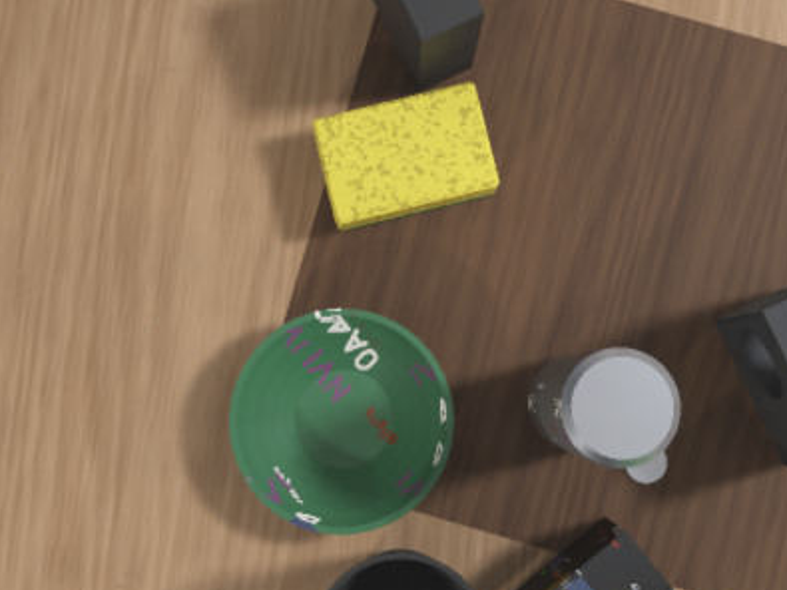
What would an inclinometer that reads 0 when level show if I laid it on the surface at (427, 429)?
Around 45 degrees.

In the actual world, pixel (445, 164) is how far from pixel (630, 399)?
Around 18 cm.

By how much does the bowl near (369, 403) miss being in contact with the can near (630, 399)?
Around 4 cm.

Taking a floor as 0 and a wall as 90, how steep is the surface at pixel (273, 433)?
Around 43 degrees.

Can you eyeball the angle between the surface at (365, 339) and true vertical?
Around 45 degrees.

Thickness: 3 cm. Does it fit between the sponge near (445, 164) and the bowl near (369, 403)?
Yes.

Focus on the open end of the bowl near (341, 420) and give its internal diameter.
Around 11 cm.

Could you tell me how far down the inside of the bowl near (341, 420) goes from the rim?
Around 3 cm.

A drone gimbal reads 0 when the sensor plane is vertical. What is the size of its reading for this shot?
Around 86 degrees.

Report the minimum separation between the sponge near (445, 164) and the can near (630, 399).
Around 10 cm.

